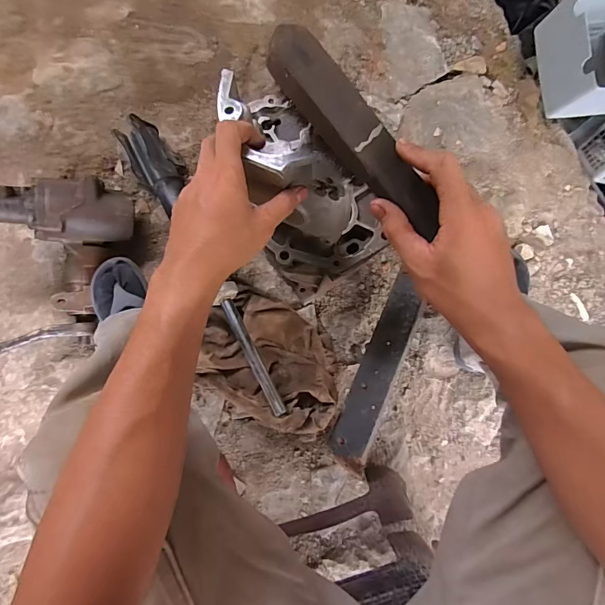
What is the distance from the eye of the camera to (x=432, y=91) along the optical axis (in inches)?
33.21

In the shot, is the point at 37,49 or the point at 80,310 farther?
the point at 37,49

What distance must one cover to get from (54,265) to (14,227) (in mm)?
113

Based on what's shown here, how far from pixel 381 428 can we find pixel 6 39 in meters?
1.094

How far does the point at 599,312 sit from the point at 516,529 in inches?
25.81

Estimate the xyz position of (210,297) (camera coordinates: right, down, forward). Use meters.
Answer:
(-0.066, -0.004, 0.284)

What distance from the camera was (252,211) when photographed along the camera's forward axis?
0.308 metres

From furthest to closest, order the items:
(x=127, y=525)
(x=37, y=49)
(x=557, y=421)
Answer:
1. (x=37, y=49)
2. (x=557, y=421)
3. (x=127, y=525)

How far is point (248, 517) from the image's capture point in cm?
36.4

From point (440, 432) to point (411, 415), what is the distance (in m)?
0.064

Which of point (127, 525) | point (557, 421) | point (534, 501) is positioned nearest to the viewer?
point (127, 525)

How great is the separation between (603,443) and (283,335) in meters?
0.547

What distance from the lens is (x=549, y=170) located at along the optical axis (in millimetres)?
866

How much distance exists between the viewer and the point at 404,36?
81.8cm

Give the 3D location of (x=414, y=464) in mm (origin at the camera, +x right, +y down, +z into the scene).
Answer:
(215, 310, 765)

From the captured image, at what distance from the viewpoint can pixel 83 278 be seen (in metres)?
0.740

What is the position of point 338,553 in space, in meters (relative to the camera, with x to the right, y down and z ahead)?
(0.066, 0.457, 0.726)

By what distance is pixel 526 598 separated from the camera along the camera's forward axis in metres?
0.329

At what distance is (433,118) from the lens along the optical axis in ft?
2.721

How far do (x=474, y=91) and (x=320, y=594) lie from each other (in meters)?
0.931

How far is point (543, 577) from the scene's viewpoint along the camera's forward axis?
32.3cm

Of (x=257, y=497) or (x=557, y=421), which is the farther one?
(x=257, y=497)

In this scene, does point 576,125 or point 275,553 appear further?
point 576,125
